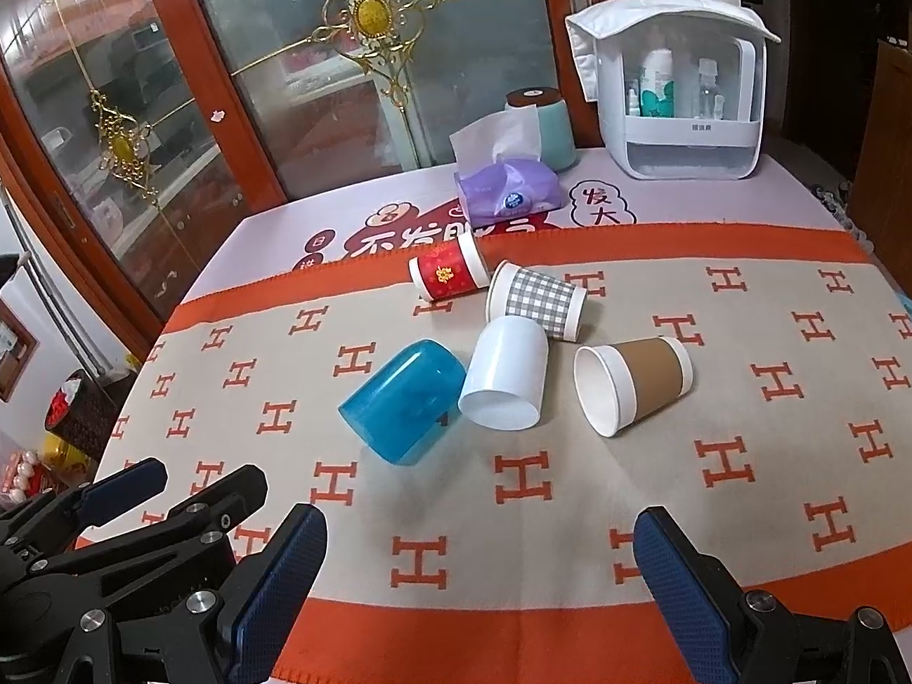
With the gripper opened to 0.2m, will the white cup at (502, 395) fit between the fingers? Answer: Yes.
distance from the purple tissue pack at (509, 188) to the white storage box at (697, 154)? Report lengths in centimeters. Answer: Roughly 33cm.
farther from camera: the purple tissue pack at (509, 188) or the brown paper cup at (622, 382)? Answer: The purple tissue pack.
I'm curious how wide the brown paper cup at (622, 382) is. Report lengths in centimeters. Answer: Roughly 6cm.
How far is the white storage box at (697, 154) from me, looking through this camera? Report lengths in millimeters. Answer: Roughly 550mm.
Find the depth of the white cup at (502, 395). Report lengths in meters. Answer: Roughly 0.34m.
